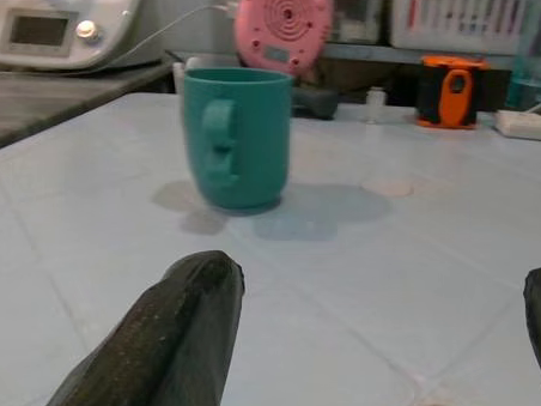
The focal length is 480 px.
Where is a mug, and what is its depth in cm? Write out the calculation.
Position in the image: (237, 109)
Edges: (186, 138), (289, 138)
Size in pixels = 289 − 186 = 103 px
Actual size ≈ 7.2 cm
Depth = focal length × actual size / size in pixels = 480 × 7.2 / 103 = 33.6 cm
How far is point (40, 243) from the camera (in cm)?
31.1
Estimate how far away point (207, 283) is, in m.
0.082
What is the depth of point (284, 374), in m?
0.217
